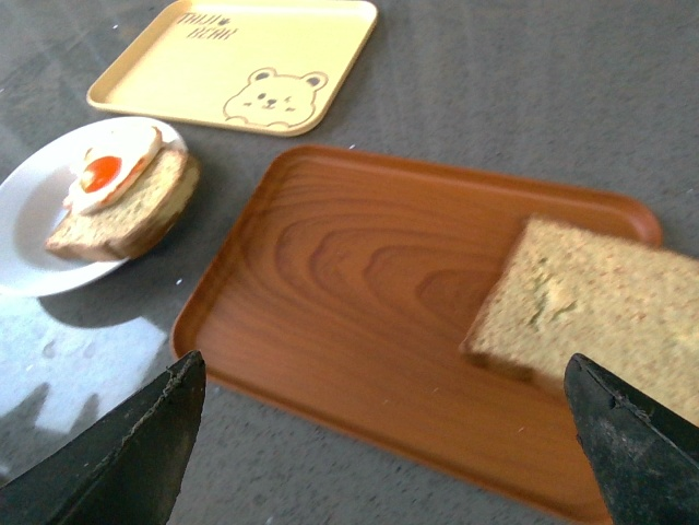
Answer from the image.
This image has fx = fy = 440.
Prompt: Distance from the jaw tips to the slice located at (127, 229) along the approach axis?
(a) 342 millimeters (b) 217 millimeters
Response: b

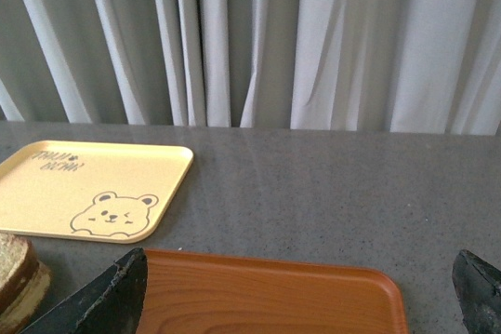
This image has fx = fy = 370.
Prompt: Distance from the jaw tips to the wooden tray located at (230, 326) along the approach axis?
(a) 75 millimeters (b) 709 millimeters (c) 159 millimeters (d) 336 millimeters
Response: c

